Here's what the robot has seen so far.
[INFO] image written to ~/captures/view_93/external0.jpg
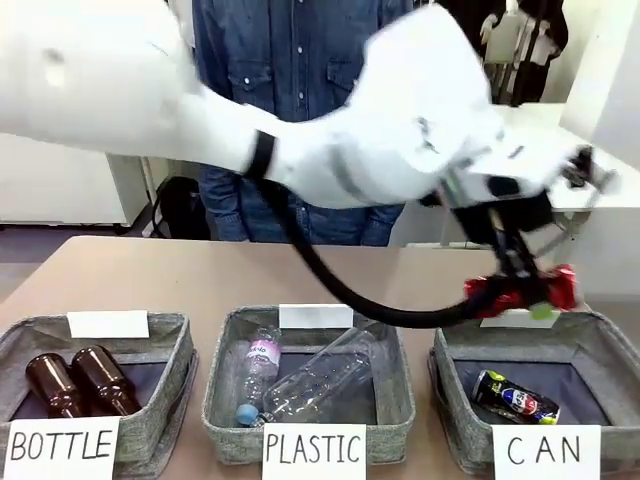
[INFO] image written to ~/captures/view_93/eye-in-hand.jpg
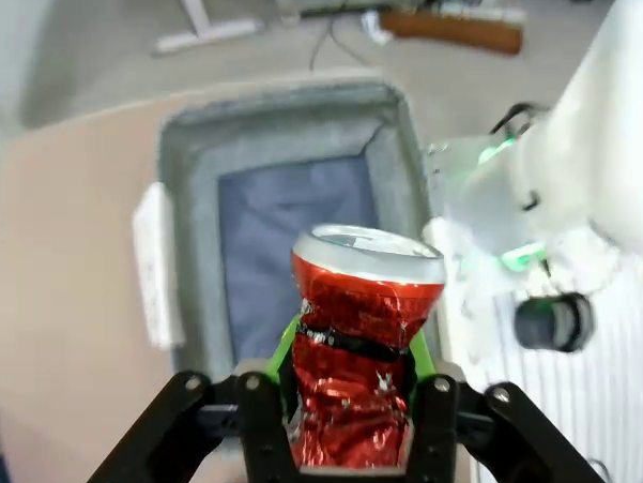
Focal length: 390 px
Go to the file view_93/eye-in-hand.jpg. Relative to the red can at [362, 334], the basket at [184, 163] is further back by 0.254 m.
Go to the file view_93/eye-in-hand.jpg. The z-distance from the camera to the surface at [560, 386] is 0.490 m.
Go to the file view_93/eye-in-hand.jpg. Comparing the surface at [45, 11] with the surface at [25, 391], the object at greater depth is the surface at [45, 11].
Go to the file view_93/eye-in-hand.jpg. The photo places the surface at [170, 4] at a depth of 1.473 m.
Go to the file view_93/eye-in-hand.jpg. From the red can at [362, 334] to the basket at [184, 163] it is 0.313 m.
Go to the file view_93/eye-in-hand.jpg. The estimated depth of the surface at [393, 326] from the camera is 0.110 m.
